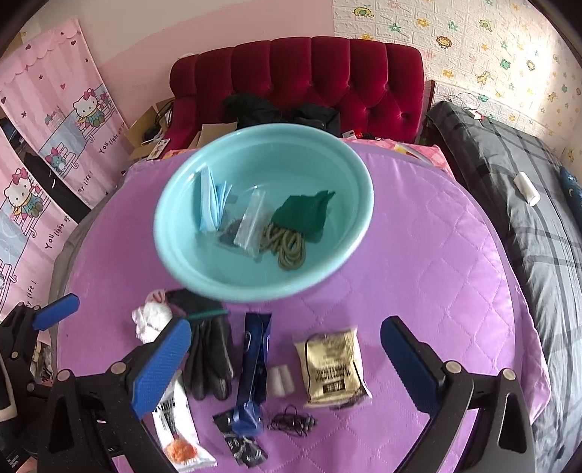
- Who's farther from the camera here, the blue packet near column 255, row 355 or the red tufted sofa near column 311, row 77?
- the red tufted sofa
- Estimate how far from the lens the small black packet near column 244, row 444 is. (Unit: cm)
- about 18 centimetres
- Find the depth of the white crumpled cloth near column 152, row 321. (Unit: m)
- about 0.24 metres
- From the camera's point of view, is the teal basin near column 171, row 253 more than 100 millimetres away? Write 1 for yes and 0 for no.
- 1
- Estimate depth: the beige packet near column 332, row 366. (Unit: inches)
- about 9 inches
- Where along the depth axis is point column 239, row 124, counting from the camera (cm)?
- about 90 centimetres
